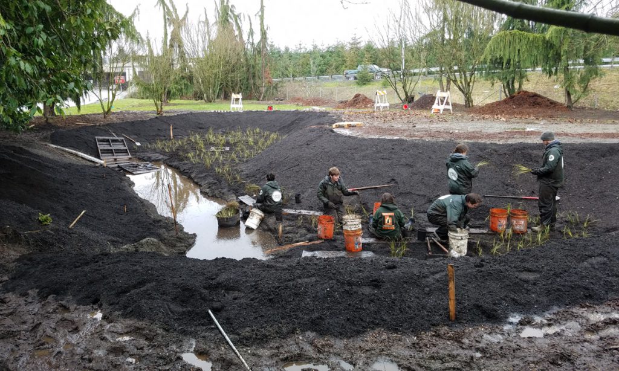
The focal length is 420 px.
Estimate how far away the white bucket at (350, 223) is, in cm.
722.7
